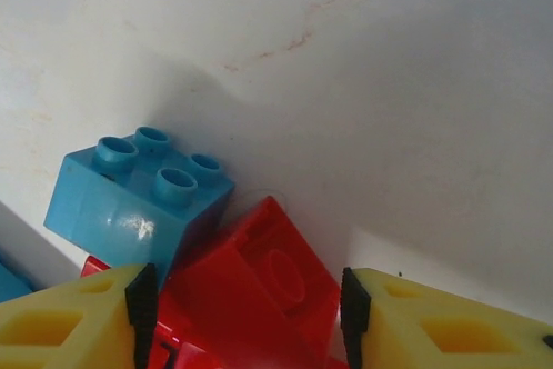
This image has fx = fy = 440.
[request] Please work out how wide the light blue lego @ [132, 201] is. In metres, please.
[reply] 0.036m
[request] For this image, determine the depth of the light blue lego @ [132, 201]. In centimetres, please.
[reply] 9.2cm
